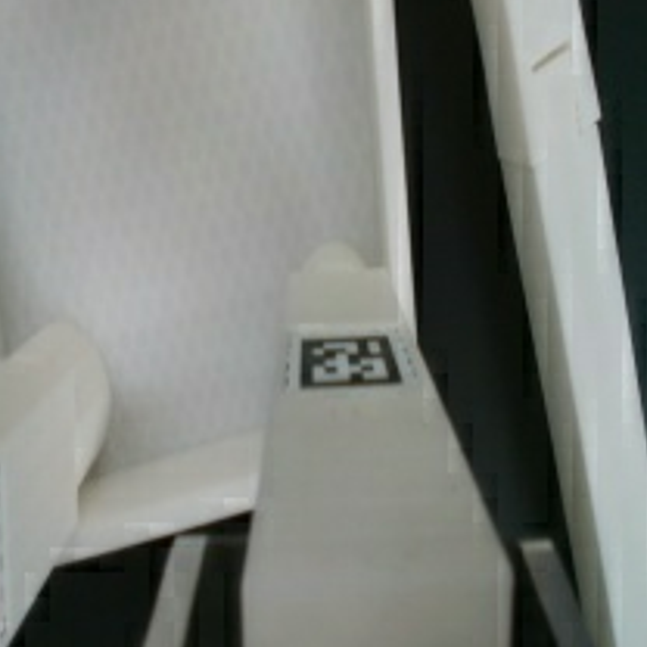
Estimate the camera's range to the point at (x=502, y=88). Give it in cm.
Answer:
15.8 centimeters.
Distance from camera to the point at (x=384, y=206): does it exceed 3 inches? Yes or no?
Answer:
yes
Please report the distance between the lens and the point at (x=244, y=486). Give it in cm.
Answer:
Estimated at 16.9 centimeters.
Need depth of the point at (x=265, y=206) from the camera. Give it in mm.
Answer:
That's 181 millimeters.
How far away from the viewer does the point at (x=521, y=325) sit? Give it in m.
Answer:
Maybe 0.186 meters.
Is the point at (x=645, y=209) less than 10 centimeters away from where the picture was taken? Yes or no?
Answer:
no
